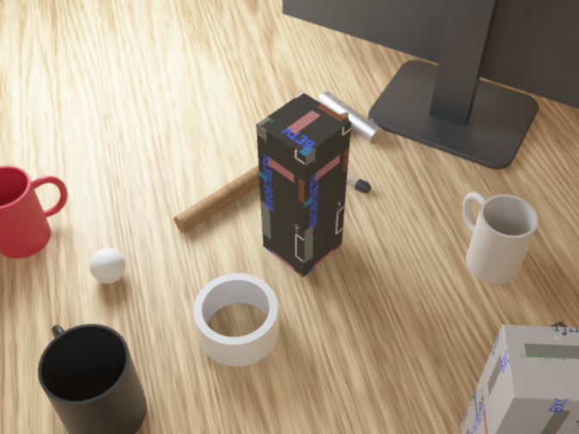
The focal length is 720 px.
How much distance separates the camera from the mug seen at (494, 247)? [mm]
835

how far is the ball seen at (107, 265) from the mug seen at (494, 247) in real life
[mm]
453

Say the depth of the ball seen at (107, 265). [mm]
857

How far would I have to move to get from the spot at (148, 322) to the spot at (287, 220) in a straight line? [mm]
204

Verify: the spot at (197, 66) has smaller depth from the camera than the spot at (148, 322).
nope

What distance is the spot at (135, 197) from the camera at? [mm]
978

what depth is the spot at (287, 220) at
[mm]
832

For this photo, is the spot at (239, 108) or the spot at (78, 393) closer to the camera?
spot at (78, 393)

